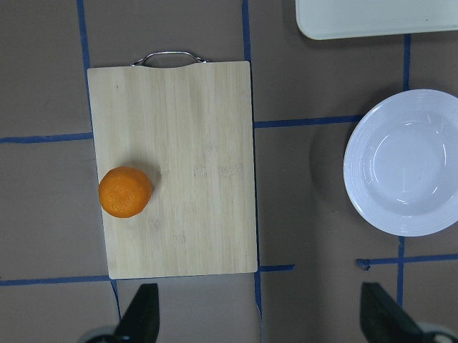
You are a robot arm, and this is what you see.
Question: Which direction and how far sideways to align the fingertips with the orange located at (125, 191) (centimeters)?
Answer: left by 15.7

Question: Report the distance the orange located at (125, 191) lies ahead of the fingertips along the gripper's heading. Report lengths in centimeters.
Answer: 28.9

